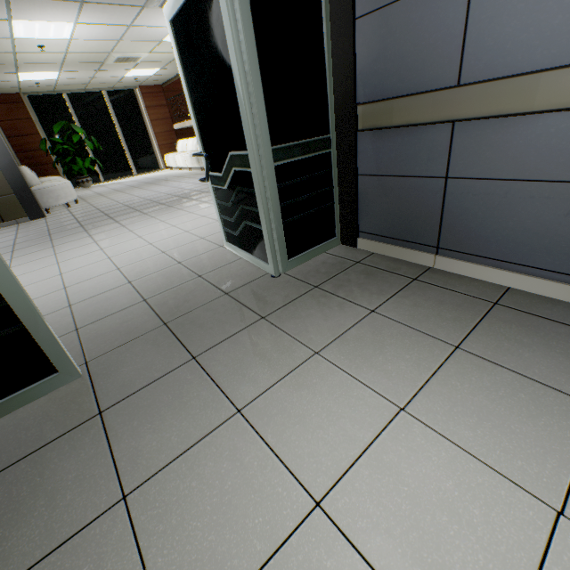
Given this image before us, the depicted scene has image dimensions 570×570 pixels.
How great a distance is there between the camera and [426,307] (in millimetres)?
1753

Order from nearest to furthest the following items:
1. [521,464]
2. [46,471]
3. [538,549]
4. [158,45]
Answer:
[538,549] → [521,464] → [46,471] → [158,45]

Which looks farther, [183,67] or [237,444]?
[183,67]

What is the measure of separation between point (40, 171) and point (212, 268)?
12512 mm

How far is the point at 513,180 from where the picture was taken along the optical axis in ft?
5.23

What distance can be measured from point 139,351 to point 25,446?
641mm

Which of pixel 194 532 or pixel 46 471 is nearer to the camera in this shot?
pixel 194 532

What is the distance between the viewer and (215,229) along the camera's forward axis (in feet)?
12.6

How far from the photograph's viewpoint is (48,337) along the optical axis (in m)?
1.49

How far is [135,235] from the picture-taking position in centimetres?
413

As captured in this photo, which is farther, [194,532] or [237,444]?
[237,444]

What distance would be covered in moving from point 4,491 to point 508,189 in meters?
2.79

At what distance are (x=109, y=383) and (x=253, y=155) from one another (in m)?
1.64

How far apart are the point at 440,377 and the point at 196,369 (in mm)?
1230

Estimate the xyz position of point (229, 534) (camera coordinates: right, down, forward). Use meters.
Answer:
(-0.18, 0.79, 0.90)

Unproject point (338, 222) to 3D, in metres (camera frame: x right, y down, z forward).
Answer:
(0.51, -0.59, 2.68)

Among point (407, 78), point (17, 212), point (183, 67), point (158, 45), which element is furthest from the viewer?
point (158, 45)

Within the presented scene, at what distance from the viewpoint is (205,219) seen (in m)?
4.36

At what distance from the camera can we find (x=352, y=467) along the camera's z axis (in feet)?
3.36

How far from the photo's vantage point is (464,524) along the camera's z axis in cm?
85

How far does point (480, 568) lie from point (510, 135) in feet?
6.12

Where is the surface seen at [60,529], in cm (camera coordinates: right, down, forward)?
(-78, 85, 99)

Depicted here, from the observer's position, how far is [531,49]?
1.34 metres
